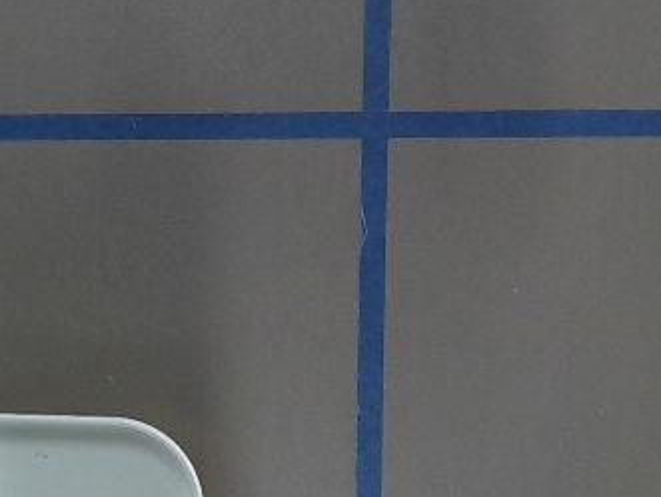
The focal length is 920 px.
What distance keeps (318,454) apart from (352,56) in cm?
15.3

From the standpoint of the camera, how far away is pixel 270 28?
358 millimetres

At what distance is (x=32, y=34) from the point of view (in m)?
0.355

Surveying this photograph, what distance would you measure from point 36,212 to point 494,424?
0.195 meters

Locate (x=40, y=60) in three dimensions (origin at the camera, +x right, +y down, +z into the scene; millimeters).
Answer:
(-113, -74, 355)

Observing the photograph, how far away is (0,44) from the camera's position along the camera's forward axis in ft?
1.163

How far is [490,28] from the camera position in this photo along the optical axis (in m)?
0.360

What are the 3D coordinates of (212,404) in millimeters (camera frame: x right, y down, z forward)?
(-46, 61, 353)

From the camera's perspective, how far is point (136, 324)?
353 mm

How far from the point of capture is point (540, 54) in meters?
0.361

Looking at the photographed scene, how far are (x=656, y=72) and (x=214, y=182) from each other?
169 mm

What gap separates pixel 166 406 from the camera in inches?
13.87

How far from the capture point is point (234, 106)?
0.357 meters

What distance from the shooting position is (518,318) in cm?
35.8

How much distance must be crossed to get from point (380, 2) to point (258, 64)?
5.1cm

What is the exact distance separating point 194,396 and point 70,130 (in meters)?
0.114

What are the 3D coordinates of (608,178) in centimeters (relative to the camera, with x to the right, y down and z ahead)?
(10.2, -2.6, 36.0)

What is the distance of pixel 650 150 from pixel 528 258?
0.195 ft
